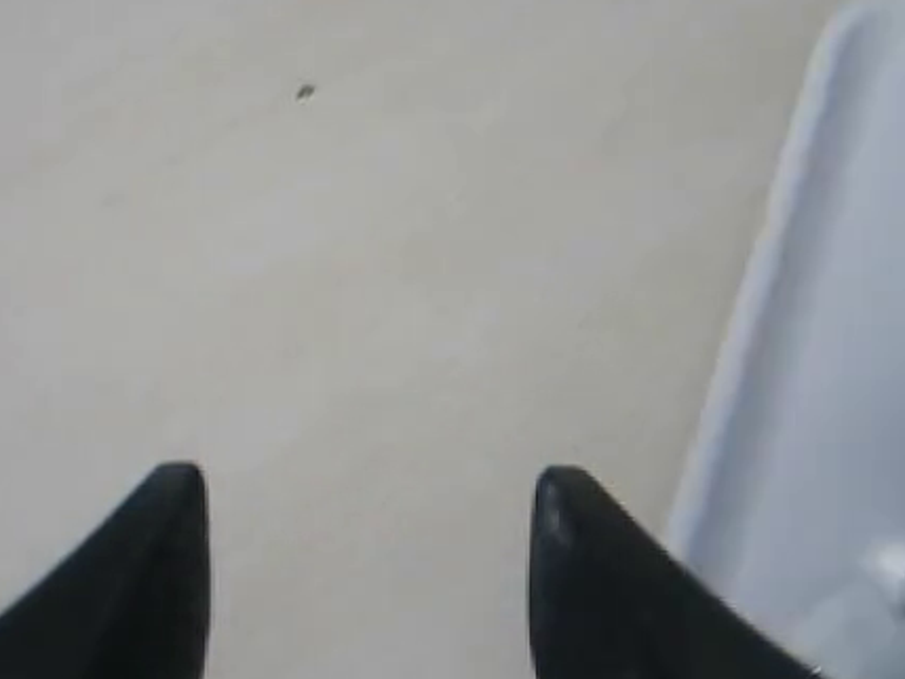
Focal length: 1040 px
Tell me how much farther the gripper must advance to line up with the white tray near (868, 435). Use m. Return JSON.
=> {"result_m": 0.134}
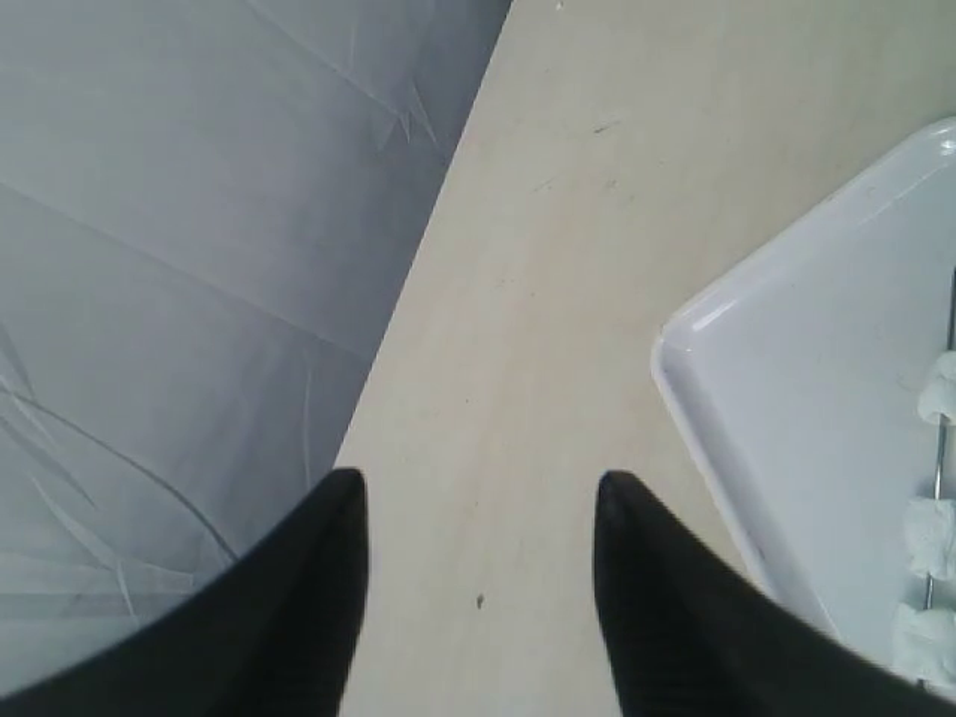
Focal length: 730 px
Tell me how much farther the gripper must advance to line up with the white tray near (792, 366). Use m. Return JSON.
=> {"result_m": 0.225}
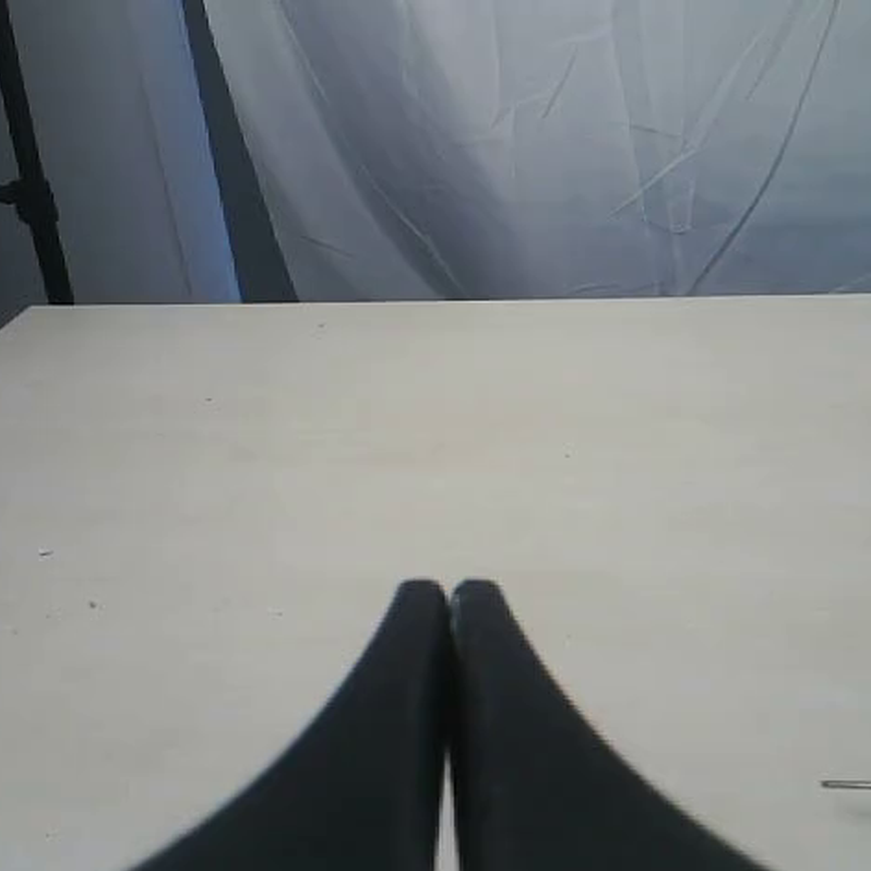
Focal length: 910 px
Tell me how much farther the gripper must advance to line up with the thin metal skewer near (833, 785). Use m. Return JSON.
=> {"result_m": 0.144}
